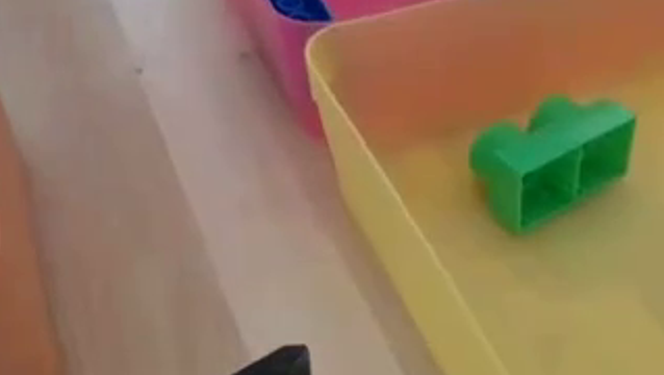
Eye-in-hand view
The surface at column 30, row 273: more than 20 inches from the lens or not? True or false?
False
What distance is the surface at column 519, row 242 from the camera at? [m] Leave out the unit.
0.265
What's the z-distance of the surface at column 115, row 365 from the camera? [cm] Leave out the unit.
24.4
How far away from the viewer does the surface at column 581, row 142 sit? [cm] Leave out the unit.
25.4
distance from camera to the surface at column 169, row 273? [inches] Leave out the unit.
10.6
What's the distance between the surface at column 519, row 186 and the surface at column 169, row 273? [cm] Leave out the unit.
13.8
